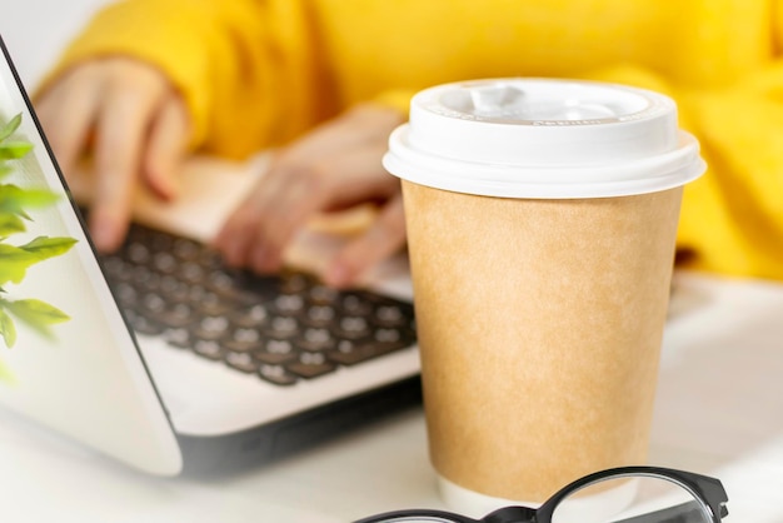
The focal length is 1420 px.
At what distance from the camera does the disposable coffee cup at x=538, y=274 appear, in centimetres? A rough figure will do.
40 cm
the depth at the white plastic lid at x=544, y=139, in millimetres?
388 mm
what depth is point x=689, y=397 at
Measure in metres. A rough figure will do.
0.51 m
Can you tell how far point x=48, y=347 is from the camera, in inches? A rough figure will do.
16 in
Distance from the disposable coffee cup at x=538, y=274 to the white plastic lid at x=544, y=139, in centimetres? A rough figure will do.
4 cm
